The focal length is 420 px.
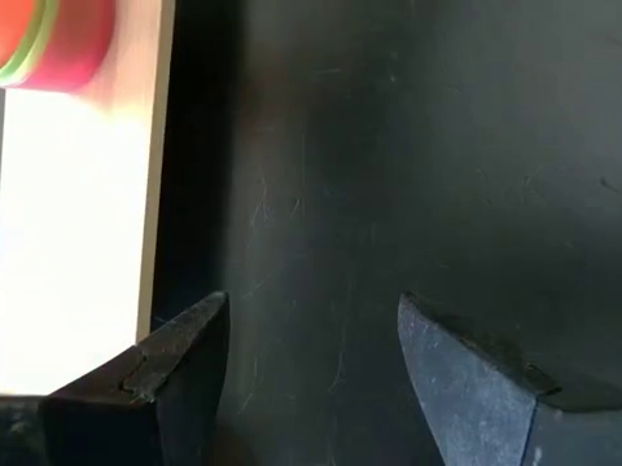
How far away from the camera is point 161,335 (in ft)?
0.25

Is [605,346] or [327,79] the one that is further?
[327,79]

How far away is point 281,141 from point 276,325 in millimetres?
120

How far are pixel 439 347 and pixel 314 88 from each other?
20.9 centimetres

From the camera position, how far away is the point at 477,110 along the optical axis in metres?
0.22

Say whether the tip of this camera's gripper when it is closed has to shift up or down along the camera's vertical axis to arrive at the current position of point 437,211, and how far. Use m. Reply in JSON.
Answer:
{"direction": "up", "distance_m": 0.031}

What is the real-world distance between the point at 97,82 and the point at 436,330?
311mm

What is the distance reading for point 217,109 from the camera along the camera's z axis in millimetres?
296

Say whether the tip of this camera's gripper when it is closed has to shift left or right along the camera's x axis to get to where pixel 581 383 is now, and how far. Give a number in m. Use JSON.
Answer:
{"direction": "right", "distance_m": 0.039}

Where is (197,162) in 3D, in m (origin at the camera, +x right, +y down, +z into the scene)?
(-0.084, -0.052, 0.305)

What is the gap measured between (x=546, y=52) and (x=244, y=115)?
175 millimetres

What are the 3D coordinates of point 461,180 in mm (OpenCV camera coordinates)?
(76, -27, 221)

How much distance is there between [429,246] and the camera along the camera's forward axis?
0.23 metres

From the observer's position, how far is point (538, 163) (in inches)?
8.10

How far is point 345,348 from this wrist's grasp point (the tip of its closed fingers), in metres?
0.15

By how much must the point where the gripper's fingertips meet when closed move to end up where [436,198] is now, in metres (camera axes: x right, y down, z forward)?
(0.064, -0.038, 0.117)

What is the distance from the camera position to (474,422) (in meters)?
0.07

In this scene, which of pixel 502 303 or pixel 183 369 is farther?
pixel 502 303

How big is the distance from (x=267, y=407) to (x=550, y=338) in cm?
17.2

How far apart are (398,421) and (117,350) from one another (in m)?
0.20

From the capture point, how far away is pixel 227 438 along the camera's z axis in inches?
11.50

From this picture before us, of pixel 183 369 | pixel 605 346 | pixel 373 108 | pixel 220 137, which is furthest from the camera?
pixel 220 137

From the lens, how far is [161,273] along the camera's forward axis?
325 mm

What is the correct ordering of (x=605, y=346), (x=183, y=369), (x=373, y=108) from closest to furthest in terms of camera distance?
(x=183, y=369), (x=605, y=346), (x=373, y=108)

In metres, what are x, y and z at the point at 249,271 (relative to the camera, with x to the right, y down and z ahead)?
(-0.042, 0.026, 0.283)

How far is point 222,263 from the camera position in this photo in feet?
0.97

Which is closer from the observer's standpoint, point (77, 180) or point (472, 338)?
point (472, 338)
